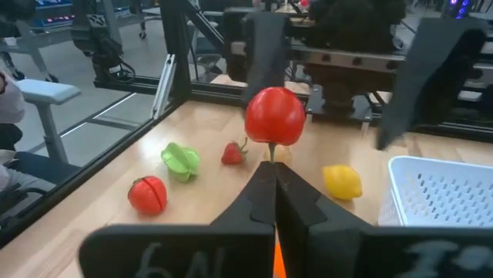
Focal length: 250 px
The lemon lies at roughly 32 cm from the camera.
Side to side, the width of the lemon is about 5 cm.
